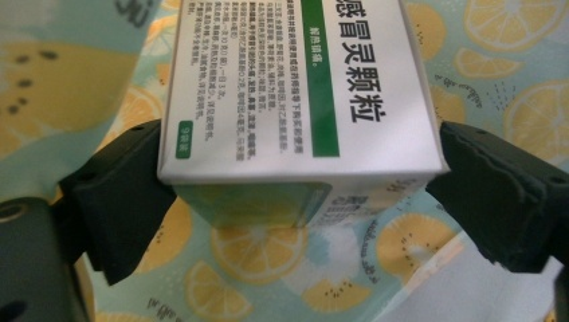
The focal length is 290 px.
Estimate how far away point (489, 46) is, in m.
0.18
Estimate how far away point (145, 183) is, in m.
0.07
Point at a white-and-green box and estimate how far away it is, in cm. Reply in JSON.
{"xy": [299, 145], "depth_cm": 7.3}
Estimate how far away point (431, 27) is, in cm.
19.4
